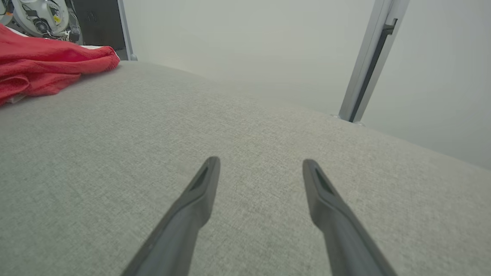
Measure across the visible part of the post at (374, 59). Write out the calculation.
Actual size ≈ 6.9 cm
Opposite edges: (358, 53), (385, 63)
Apparent size = sqrt((385 - 358)^2 + (63 - 53)^2) = 29 px
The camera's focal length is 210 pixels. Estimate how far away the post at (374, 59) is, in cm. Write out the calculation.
Depth = focal length * actual size / apparent size = 210 * 6.9 / 29 = 50.0 cm
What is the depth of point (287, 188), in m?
0.171
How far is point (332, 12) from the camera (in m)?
0.510
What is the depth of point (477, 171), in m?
0.240
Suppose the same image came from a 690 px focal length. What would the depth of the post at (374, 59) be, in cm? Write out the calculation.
Depth = focal length * actual size / apparent size = 690 * 6.9 / 29 = 164.2 cm
